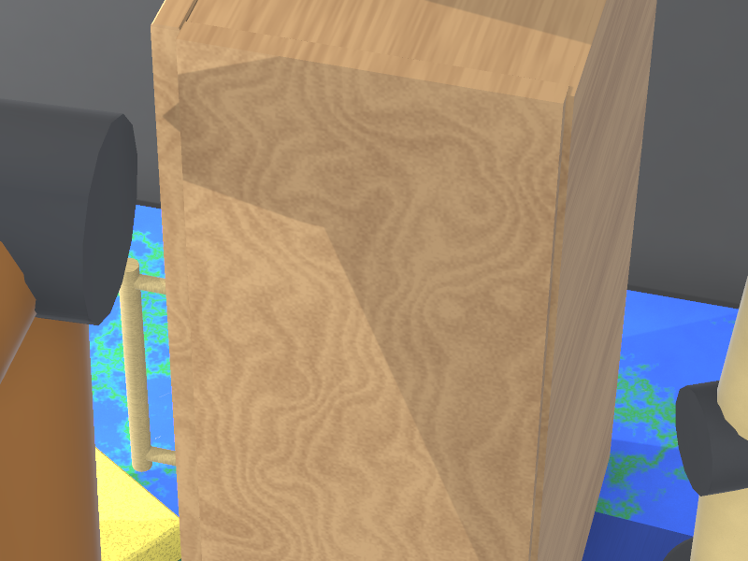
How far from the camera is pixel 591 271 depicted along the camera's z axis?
1.312 metres

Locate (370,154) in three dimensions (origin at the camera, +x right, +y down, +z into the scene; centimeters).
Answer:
(-0.1, -5.6, 114.9)

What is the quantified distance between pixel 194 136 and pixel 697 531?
45.9 cm

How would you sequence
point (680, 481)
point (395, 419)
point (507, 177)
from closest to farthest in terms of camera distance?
point (507, 177)
point (395, 419)
point (680, 481)

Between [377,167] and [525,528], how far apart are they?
0.756 ft

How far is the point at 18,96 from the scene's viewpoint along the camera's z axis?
1.805 meters

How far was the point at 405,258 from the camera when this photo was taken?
118.5 cm

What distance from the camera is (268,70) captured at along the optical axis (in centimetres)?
113.2

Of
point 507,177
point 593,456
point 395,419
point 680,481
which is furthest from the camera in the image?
point 680,481

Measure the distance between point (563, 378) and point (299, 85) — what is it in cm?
23.1

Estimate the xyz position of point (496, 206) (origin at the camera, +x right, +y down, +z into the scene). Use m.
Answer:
(0.055, -0.033, 1.150)

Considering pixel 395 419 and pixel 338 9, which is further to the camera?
pixel 395 419

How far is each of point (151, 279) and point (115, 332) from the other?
0.436 m

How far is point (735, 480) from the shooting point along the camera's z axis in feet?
4.612

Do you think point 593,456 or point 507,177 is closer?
point 507,177

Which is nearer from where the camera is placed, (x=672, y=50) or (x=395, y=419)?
(x=395, y=419)

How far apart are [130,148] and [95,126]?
4.6 cm

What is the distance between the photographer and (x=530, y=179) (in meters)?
1.135

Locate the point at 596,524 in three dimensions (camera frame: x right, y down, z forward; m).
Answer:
(0.139, 0.151, 1.591)

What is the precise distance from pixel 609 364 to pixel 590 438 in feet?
0.180

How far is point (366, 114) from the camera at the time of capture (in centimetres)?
113.4

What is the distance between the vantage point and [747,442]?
139.7 cm

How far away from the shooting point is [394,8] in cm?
115.4
